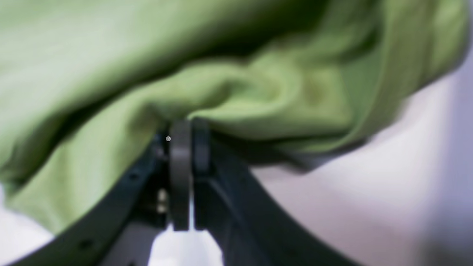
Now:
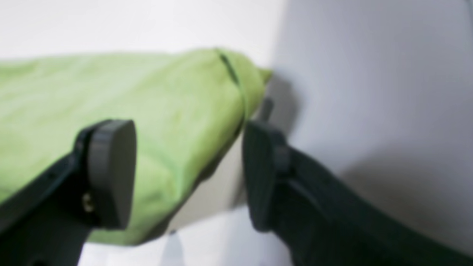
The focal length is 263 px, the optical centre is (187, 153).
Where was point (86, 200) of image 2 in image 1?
on the gripper
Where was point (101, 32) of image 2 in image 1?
out of view
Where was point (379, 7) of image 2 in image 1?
out of view
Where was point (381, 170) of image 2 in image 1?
out of view
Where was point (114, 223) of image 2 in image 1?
on the gripper
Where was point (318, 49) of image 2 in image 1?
out of view
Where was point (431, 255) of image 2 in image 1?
on the gripper
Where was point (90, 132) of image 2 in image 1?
on the gripper
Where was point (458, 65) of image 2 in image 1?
out of view
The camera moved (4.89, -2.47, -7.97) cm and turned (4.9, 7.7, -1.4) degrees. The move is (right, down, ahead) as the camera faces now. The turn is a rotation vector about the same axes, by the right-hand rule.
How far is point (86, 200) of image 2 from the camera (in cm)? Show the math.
Match in image 1: it moves with the camera, so can't triangulate
Depth ≈ 8.8 cm
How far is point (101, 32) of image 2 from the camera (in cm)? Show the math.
Match in image 1: out of view, so can't triangulate
Depth ≈ 27.4 cm
